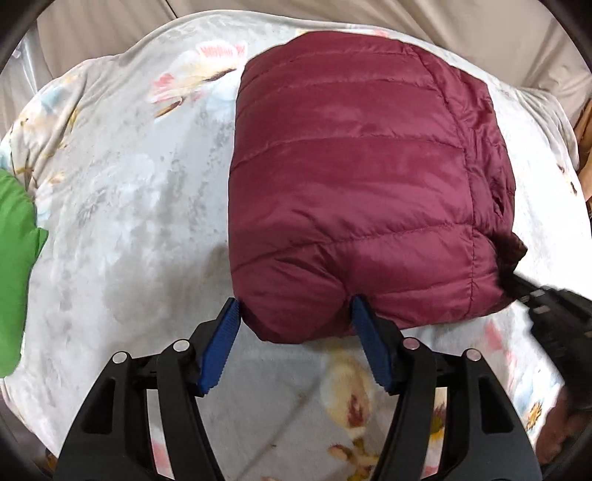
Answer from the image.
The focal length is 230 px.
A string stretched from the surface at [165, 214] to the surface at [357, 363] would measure 21.9 centimeters.
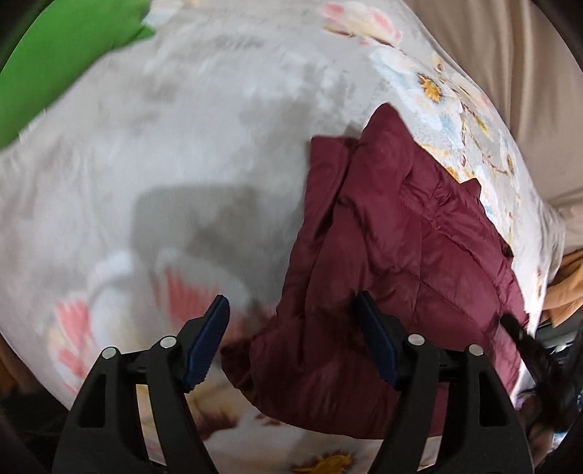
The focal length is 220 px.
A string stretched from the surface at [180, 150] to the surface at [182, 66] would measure 11.7 centimeters.
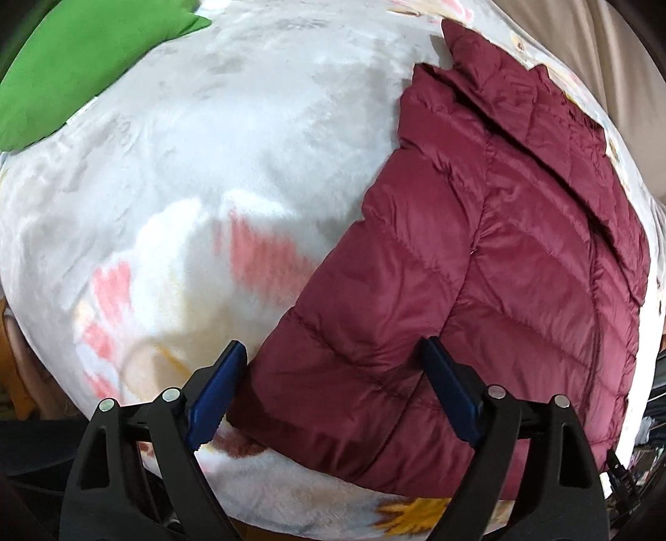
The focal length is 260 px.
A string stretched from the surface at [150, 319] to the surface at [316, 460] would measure 10.5 centimeters.
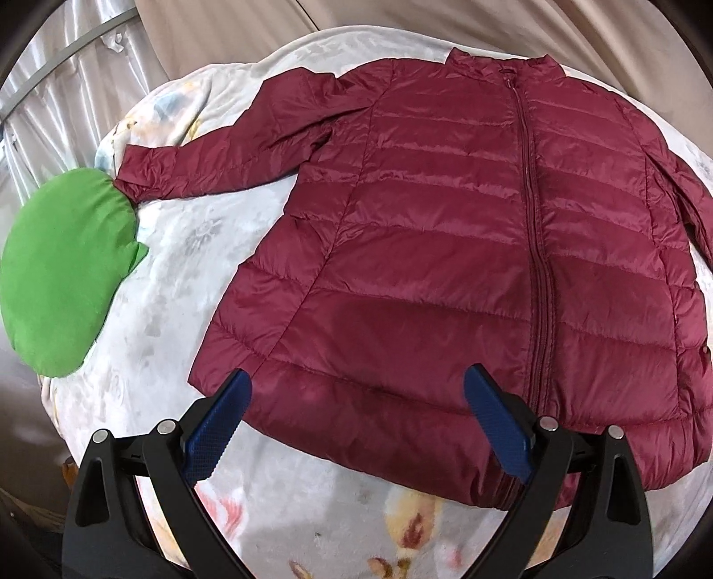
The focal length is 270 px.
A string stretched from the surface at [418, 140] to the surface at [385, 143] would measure 3.8 centimeters.
